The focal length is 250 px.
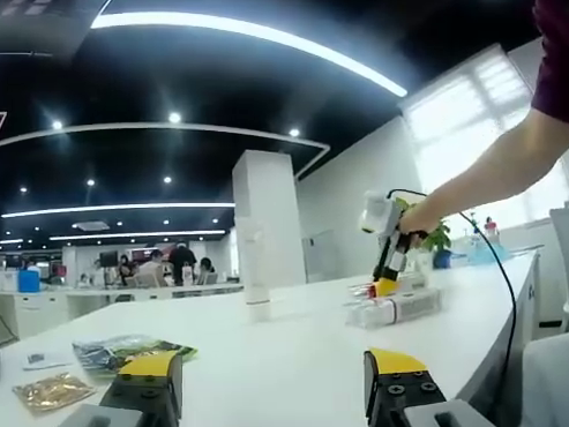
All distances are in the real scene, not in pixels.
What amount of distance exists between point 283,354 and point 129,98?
9.424ft

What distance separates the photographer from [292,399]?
0.379ft

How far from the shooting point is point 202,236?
5.17 metres

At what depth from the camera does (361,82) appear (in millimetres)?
2400

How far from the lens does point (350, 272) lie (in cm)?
325.4

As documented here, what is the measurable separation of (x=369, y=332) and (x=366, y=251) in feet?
9.90

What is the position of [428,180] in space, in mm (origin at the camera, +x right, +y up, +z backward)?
(1601, 402, -2363)

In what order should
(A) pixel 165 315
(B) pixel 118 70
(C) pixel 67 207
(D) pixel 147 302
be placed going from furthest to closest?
(C) pixel 67 207 → (B) pixel 118 70 → (D) pixel 147 302 → (A) pixel 165 315

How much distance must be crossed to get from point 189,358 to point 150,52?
2.44 metres

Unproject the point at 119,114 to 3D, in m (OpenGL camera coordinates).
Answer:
(-1.888, 1.226, -2.217)

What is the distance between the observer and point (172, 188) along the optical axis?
418.9 centimetres

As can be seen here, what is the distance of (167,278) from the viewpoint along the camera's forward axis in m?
3.23

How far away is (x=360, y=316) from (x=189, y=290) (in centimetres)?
269.9

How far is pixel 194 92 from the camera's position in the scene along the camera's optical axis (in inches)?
90.04

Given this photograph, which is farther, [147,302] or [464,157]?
[464,157]

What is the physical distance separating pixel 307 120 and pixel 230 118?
0.99 m

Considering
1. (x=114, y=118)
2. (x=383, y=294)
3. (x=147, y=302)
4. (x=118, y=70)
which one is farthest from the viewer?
(x=114, y=118)

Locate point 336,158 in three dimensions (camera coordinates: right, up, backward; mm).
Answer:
(836, 888, -3812)

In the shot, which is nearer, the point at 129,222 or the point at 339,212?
the point at 339,212

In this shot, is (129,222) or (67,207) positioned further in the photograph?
(129,222)

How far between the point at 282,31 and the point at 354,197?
2.42 meters

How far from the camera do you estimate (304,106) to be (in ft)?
9.13

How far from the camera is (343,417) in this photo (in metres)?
0.09
